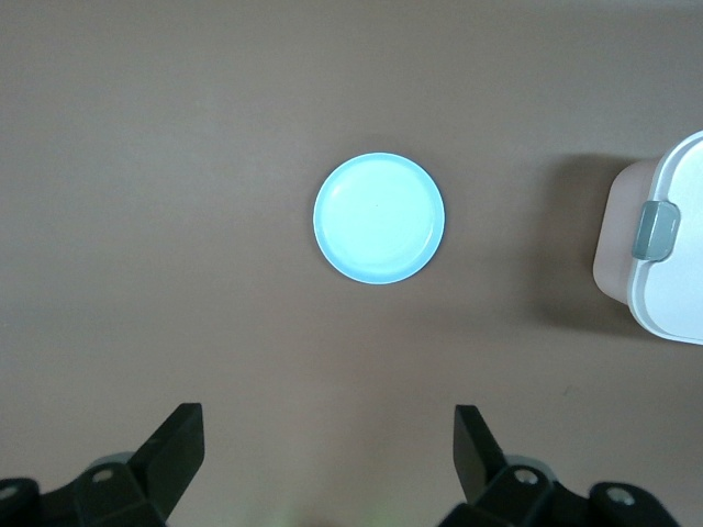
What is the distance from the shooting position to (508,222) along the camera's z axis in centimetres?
61.9

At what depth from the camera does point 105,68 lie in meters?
0.602

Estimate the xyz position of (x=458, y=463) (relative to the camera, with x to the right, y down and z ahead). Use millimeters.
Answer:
(35, 66, 143)

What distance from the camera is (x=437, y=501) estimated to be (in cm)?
68.8

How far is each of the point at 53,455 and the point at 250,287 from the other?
17.39 inches

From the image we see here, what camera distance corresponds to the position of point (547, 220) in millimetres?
617

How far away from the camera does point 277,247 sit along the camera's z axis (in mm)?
633

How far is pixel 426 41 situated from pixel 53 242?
62.5cm

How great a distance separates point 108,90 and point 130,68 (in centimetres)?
4.5

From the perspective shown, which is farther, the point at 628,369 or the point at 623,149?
the point at 628,369

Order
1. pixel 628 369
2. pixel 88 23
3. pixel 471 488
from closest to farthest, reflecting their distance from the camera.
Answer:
pixel 471 488 → pixel 88 23 → pixel 628 369

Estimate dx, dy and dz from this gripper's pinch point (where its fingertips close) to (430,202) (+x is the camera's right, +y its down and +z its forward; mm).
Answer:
(118, -156, 444)

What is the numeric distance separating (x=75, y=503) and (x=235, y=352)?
1.908 feet

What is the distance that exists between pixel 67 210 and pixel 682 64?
0.905m

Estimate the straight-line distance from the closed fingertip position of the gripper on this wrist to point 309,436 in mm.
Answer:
556

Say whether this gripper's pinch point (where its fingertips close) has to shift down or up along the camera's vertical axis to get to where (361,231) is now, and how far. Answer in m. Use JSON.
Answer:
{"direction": "up", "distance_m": 0.116}

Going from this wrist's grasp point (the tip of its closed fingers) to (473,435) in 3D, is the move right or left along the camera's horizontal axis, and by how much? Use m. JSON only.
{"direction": "right", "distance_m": 0.046}

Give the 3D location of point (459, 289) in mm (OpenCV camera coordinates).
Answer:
(156, 32, 636)

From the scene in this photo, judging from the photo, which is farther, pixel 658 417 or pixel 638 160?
pixel 658 417

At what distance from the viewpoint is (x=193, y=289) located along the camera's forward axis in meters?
0.647

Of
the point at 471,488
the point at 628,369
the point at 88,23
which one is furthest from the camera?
the point at 628,369

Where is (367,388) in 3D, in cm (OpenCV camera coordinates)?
(1.9, 18.7, 66.2)

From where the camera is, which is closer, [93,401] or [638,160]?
[638,160]

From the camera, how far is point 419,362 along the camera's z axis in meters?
0.654

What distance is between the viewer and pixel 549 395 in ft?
2.153

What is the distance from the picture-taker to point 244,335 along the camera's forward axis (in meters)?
0.655

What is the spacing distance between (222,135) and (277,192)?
0.370 ft
